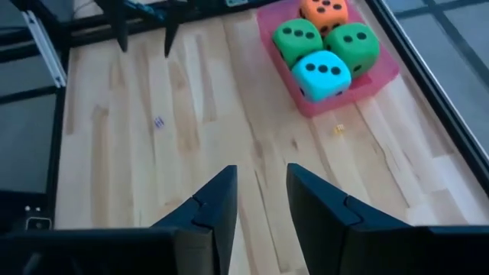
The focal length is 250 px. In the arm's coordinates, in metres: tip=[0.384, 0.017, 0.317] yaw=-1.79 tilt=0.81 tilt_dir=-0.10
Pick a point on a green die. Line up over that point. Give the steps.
Green die: at (351, 46)
Where the gripper would land: (272, 234)
Offset right in the picture ≈ 0.155 m
Offset up in the picture ≈ 0.307 m
Picture right, in the arm's axes = (cos(yaw), sin(yaw)) = (cos(-1.79), sin(-1.79)) = (-0.217, -0.976)
Picture up, in the arm's axes = (-sin(yaw), cos(yaw)) = (0.976, -0.217)
Move = offset right × picture right + offset up × picture up = 0.155 × (-0.217, -0.976) + 0.307 × (0.976, -0.217) = (0.266, -0.218) m
New position = tip + move = (0.384, 0.017) + (0.266, -0.218) = (0.650, -0.201) m
Distance to move = √(0.266² + (-0.218)²) = 0.344 m
Lined up already (within 0.02 m)? 0.344 ≥ 0.02, so no
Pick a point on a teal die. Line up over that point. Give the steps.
Teal die: at (322, 74)
Where the gripper would land: (272, 234)
Offset right in the picture ≈ 0.096 m
Offset up in the picture ≈ 0.248 m
Picture right, in the arm's axes = (cos(yaw), sin(yaw)) = (cos(-1.79), sin(-1.79)) = (-0.217, -0.976)
Picture up, in the arm's axes = (-sin(yaw), cos(yaw)) = (0.976, -0.217)
Move = offset right × picture right + offset up × picture up = 0.096 × (-0.217, -0.976) + 0.248 × (0.976, -0.217) = (0.221, -0.148) m
New position = tip + move = (0.384, 0.017) + (0.221, -0.148) = (0.605, -0.131) m
Distance to move = √(0.221² + (-0.148)²) = 0.266 m
Lined up already (within 0.02 m)? 0.266 ≥ 0.02, so no
